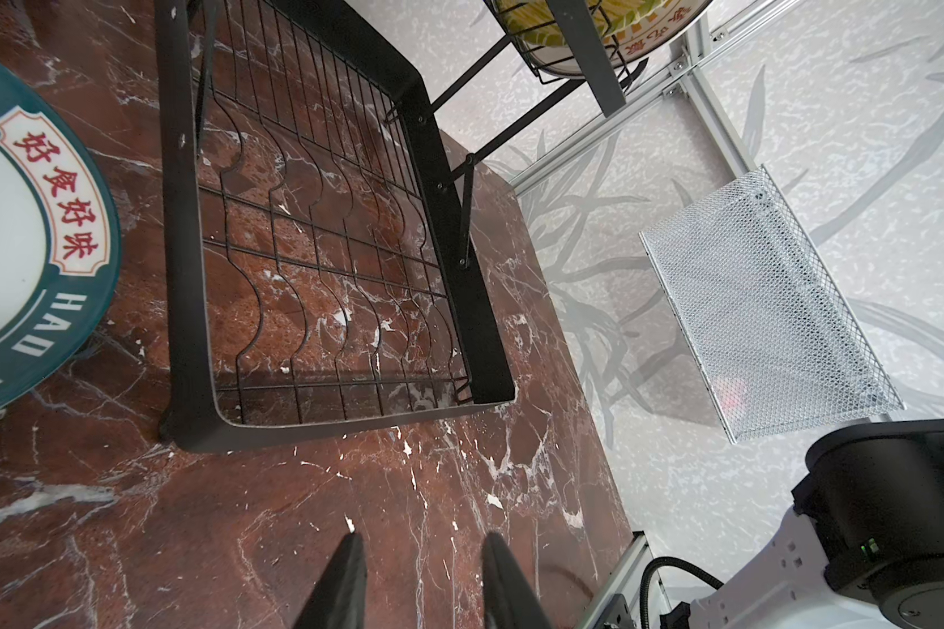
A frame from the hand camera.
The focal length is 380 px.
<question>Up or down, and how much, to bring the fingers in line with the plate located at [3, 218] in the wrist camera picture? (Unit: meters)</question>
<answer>Up 0.054 m</answer>
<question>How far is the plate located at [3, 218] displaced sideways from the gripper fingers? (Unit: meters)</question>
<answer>Left 0.206 m</answer>
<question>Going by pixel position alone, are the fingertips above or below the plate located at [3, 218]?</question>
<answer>Below</answer>
